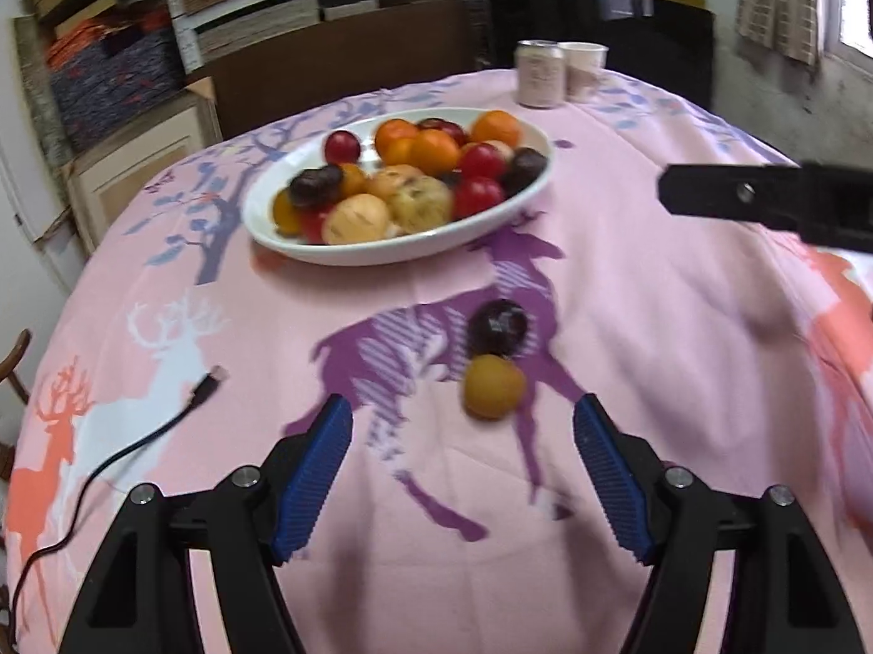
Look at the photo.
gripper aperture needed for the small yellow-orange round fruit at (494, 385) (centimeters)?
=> Around 2.8 centimeters.
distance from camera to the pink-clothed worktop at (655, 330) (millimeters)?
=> Around 193 millimeters.
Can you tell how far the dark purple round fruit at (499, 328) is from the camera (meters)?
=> Around 0.175 meters.
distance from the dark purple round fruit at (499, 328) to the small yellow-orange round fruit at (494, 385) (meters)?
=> Around 0.029 meters.
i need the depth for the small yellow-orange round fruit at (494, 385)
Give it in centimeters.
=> Around 15.8 centimeters.
